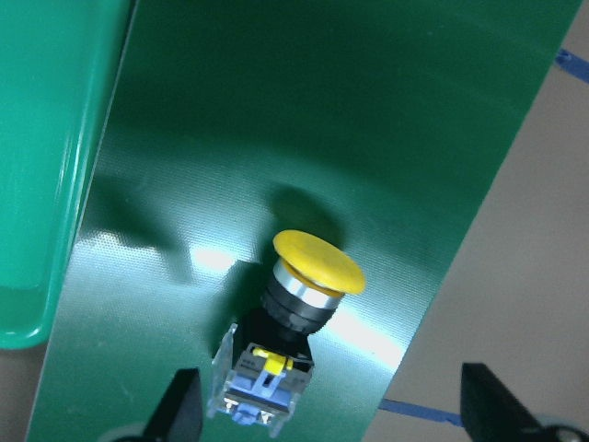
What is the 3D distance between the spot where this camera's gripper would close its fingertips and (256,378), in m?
0.027

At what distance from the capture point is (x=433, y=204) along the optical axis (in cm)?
17.7

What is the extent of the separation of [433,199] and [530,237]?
5.35 inches

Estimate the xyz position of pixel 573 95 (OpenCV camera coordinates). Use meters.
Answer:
(0.160, -0.073, 0.246)

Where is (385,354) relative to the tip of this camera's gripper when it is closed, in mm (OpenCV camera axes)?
(29, 4, 37)

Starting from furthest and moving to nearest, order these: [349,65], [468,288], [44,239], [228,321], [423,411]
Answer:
[423,411]
[468,288]
[44,239]
[228,321]
[349,65]

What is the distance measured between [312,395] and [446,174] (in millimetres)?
117

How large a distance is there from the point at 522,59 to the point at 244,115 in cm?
10.8

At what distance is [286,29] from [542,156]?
18.7 cm

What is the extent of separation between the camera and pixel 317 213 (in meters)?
0.171

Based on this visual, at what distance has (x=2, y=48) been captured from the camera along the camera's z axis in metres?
0.191

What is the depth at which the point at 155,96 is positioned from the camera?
149 millimetres

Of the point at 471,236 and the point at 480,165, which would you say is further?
the point at 471,236

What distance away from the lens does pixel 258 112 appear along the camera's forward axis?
15.6 cm

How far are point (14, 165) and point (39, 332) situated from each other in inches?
3.33

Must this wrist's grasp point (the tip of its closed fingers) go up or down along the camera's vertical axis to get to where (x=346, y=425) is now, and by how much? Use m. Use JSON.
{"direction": "down", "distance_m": 0.042}

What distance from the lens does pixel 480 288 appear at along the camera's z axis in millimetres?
280

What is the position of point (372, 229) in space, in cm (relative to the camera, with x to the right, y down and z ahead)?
(3.1, 0.4, 17.7)

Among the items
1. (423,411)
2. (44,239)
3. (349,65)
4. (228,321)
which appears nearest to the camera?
(349,65)

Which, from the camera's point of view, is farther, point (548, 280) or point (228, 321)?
point (548, 280)

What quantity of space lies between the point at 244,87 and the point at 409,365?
8.81 inches

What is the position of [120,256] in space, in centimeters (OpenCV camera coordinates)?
(-6.8, 1.4, 16.5)

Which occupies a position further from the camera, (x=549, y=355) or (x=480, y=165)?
(x=549, y=355)

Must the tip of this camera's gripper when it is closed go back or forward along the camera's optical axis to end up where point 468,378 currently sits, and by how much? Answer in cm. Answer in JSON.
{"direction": "back", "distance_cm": 2.2}

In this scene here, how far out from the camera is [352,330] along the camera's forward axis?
0.627 ft

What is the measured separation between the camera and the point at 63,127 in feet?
0.678

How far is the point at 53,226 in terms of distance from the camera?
215mm
